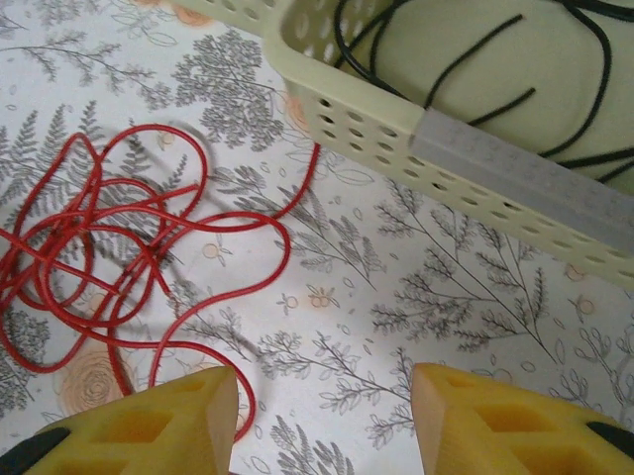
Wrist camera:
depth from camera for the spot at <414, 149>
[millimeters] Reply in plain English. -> The camera is separated from the spot at <414, 149> by 128 mm.
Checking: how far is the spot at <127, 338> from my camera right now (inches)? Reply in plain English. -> In camera coordinates, the spot at <127, 338> has a depth of 7.9 in.
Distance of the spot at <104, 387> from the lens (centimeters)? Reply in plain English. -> The z-distance from the camera to the spot at <104, 387> is 19.7 cm.
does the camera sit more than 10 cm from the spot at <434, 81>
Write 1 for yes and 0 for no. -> 1
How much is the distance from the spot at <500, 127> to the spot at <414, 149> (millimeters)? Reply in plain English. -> The distance separating the spot at <500, 127> and the spot at <414, 149> is roughly 105 mm.
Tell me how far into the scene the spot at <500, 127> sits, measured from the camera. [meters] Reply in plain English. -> Looking through the camera, the spot at <500, 127> is about 0.205 m away.
